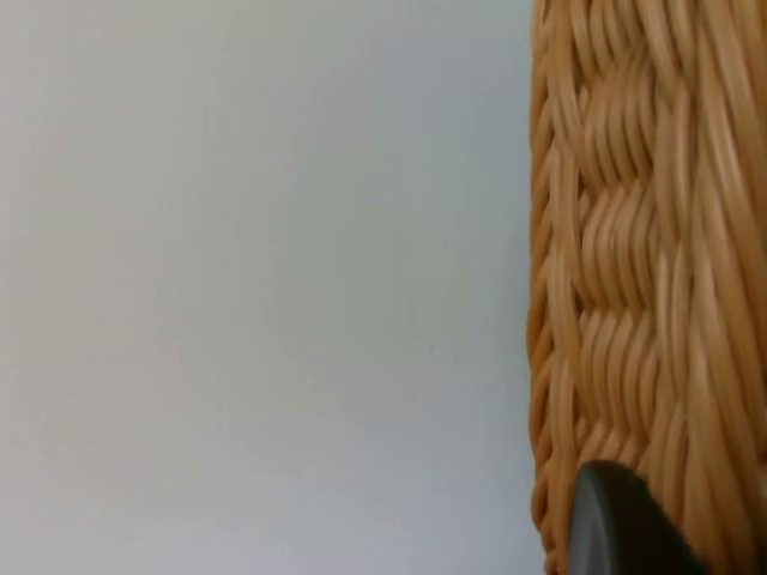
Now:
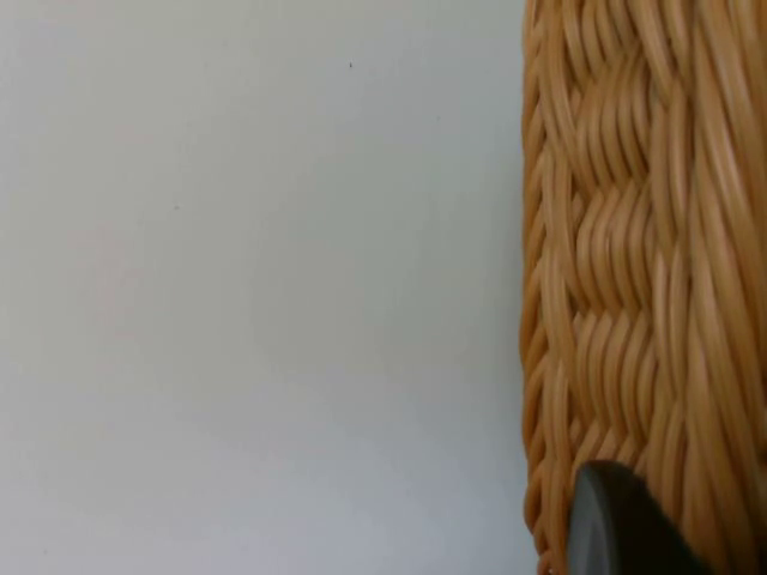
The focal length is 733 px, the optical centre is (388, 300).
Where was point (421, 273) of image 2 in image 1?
[322, 391]
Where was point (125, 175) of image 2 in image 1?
[51, 337]
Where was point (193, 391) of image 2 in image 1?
[120, 518]
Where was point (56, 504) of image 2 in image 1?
out of view
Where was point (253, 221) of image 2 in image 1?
[167, 363]
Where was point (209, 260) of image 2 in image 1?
[129, 401]
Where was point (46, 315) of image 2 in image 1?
out of view
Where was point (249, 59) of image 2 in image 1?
[158, 227]
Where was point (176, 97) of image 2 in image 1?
[95, 267]
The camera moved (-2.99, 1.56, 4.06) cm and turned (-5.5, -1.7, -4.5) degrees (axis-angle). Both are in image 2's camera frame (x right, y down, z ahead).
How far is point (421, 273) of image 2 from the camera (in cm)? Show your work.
Match in image 1: (322, 391)
Lens distortion: small
With the camera's turn undone = (322, 391) rotated by (5.5, 1.7, 4.5) degrees = (340, 316)
Disparity in x = 340 - 421 = -81 px
Pixels from centre = 340 - 388 = -48 px
Depth = (focal length * move right - pixels from centre * move ahead) / disparity = (733 * (-2.99) - (-48) * 4.06) / (-81) = (-2191.67 - (-194.88)) / (-81) = -1996.79 / (-81) = 24.7 cm
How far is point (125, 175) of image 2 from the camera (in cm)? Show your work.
Match in image 1: (51, 337)
Lens distortion: small
With the camera's turn undone = (51, 337) rotated by (5.5, 1.7, 4.5) degrees = (77, 241)
Disparity in y = 241 - 175 = 66 px
Pixels from centre = 241 - 300 = -59 px
Depth = (focal length * move down - pixels from centre * move ahead) / disparity = (733 * 1.56 - (-59) * 4.06) / 66 = (1143.48 - (-239.54)) / 66 = 1383.02 / 66 = 21.0 cm
